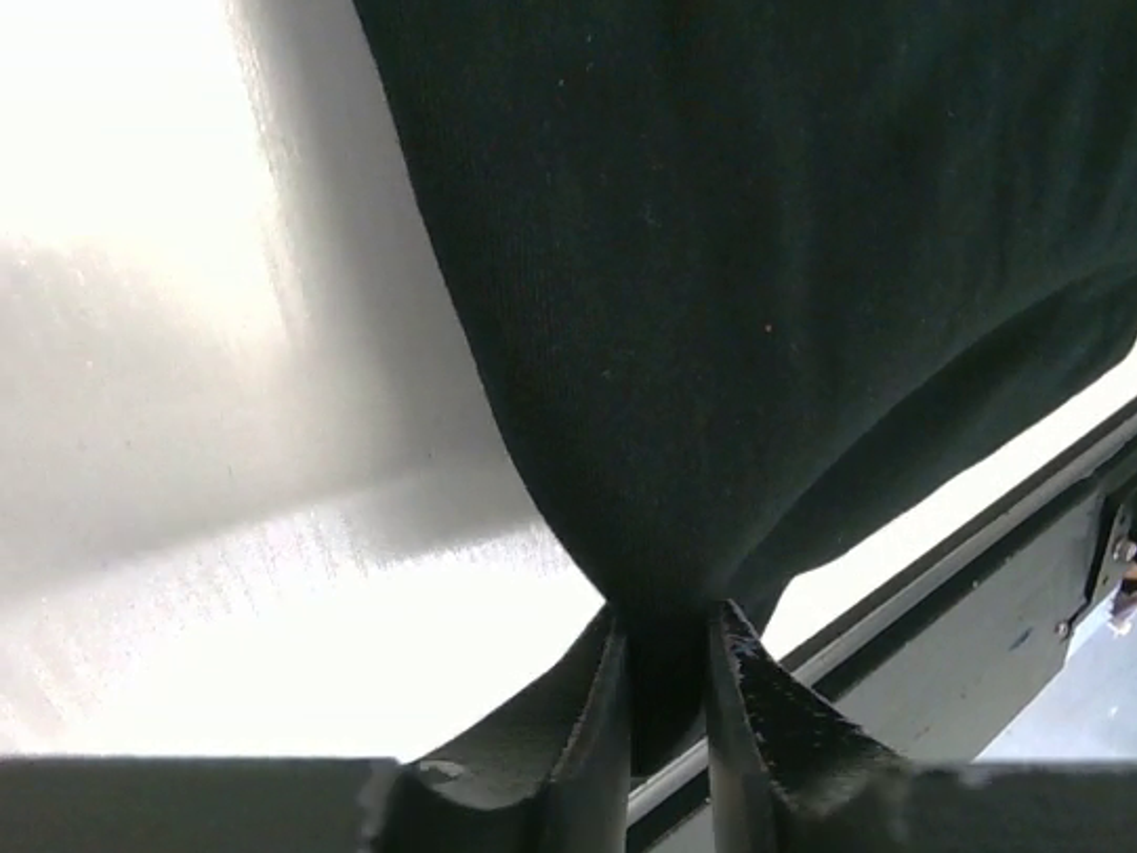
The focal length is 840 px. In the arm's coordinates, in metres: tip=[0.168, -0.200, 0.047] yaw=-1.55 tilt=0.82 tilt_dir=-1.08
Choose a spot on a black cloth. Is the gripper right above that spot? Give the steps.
Black cloth: pixel (778, 257)
Spot straight below the gripper: (530, 525)
Gap right in the image ≈ 0.054 m
Gap up in the image ≈ 0.049 m
Image right, in the arm's axes = (cos(yaw), sin(yaw)) = (cos(-1.55), sin(-1.55)) = (0.021, -1.000)
Image up, in the arm's axes = (-sin(yaw), cos(yaw)) = (1.000, 0.021)
Move = gap right * image right + gap up * image up = 0.054 * (0.021, -1.000) + 0.049 * (1.000, 0.021) = (0.050, -0.053) m
Target = tip + move = (0.168, -0.200) + (0.050, -0.053) = (0.218, -0.253) m
Length of the move = sqrt(0.050^2 + (-0.053)^2) = 0.073 m
Lined up (within 0.02 m)? 0.073 >= 0.02, so no
